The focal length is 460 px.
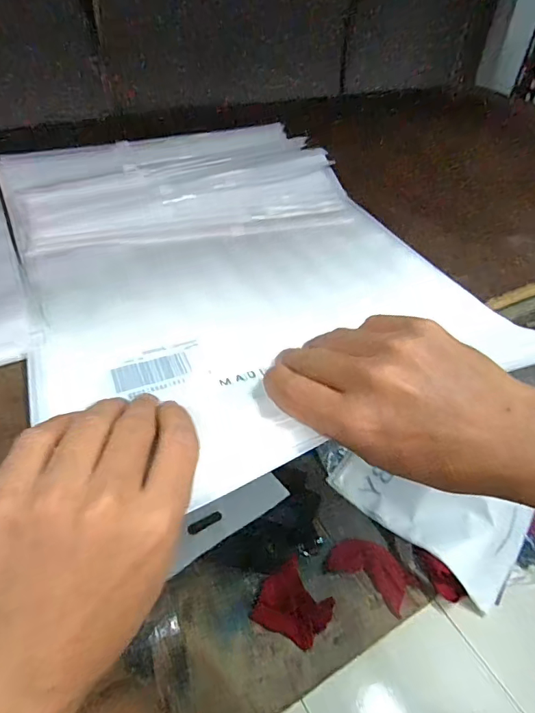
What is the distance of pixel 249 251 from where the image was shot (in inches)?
15.66

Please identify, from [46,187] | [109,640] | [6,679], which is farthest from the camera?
[46,187]

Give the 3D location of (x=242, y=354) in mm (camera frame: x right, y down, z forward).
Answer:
(-17, -2, 305)

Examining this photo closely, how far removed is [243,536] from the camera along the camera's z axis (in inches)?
36.32

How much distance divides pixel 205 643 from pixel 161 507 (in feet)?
2.430

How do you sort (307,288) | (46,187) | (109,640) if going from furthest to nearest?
(46,187)
(307,288)
(109,640)

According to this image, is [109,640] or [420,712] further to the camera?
[420,712]

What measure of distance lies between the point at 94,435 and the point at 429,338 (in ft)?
0.546

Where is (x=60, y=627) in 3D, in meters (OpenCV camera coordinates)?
(-0.078, 0.101, 0.178)

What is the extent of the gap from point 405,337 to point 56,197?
341 millimetres

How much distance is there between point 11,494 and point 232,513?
80.5 centimetres

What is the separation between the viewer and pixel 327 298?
1.185 ft

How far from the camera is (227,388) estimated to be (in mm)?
284

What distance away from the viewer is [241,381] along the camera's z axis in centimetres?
29.0

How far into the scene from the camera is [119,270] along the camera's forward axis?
37.2 cm

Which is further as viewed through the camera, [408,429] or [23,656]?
[408,429]

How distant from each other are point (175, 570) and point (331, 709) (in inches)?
13.40

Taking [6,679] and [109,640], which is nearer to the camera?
[6,679]

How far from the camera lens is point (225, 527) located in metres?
0.930

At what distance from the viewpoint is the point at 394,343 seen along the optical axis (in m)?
0.228

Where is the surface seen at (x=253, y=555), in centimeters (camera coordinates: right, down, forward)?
(-2.6, 38.2, 90.8)

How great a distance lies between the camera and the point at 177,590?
841 millimetres

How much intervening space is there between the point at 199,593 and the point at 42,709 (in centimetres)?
73.7
